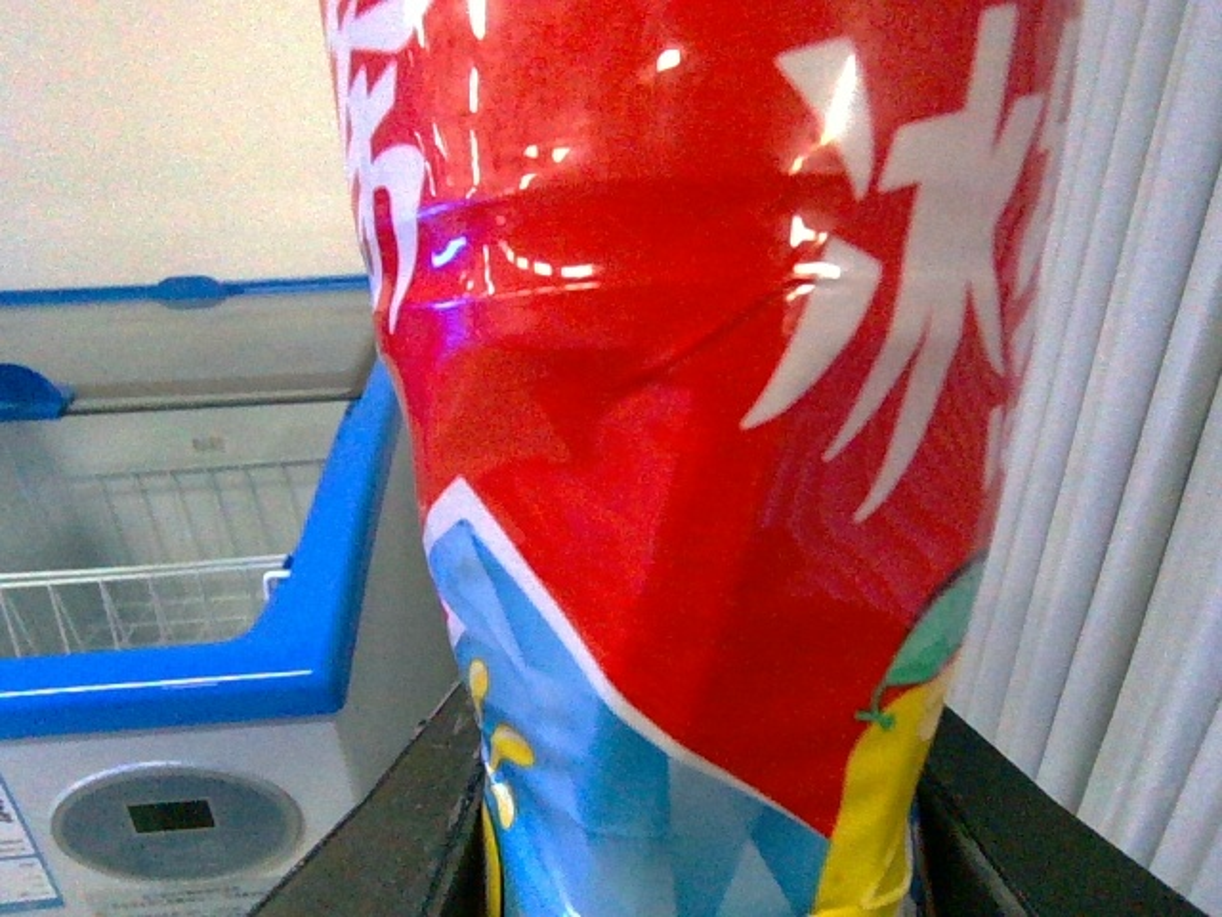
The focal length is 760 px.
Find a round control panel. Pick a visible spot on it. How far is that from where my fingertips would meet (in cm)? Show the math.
Where the fingertips would meet: at (671, 639), depth ≈ 10.0 cm
Round control panel: at (172, 816), depth ≈ 37.6 cm
Forward = object depth - fingertip depth = 37.6 - 10.0 = 27.6 cm
Right of the fingertips ≈ -22.7 cm
Down from the fingertips ≈ 15.2 cm
Distance = sqrt(forward^2 + right^2 + down^2) = sqrt(27.6^2 + (-22.7)^2 + 15.2^2) = 38.8 cm
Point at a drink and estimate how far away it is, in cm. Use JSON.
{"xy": [709, 421], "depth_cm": 5.5}
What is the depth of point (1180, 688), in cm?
37.8
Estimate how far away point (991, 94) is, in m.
0.05
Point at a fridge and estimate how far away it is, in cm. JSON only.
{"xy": [189, 650], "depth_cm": 36.2}
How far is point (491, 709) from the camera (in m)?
0.07
